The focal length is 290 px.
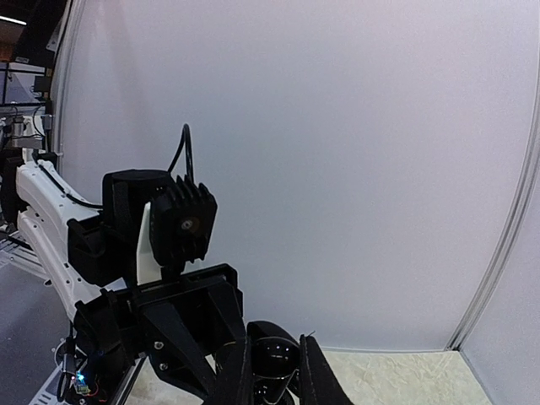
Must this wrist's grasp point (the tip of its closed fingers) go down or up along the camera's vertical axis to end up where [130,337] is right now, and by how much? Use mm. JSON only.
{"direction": "down", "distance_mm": 44}

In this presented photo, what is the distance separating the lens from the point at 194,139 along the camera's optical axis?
1.611ft

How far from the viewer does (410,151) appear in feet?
1.587

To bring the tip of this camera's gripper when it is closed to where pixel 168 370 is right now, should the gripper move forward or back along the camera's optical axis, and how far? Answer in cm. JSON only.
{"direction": "forward", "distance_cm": 7.0}

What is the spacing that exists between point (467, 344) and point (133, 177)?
31.76 inches

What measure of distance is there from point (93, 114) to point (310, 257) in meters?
0.520

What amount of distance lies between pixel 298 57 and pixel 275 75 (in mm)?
50

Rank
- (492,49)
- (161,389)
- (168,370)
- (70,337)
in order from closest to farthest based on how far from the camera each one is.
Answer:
(168,370), (70,337), (161,389), (492,49)

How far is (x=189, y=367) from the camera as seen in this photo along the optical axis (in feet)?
0.461

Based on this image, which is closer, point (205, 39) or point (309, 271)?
point (205, 39)

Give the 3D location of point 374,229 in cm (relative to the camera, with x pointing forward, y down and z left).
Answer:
(52.8, 5.5, -19.7)

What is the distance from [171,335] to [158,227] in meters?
0.065

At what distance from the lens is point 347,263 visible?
548 mm

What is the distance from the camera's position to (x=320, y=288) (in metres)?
0.565

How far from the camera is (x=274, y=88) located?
46.3cm

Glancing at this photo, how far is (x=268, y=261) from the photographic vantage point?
0.552 metres

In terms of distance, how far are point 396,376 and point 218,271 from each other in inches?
19.50

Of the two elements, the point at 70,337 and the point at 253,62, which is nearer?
the point at 70,337

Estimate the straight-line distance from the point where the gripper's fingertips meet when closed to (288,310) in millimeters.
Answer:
522

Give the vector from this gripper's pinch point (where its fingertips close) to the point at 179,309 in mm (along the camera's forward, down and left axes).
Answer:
(87, 21, 64)

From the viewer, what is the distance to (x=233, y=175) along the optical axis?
0.507 m

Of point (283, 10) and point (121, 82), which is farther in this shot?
point (121, 82)

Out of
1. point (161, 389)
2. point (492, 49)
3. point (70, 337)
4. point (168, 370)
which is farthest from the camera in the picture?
point (492, 49)

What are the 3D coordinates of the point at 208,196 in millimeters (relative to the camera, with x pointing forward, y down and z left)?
(155, -3, 34)

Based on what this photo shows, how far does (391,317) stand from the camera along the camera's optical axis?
58.6cm

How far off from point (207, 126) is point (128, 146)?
164 millimetres

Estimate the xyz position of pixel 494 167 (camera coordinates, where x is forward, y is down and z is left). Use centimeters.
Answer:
(48.2, -7.2, -47.5)
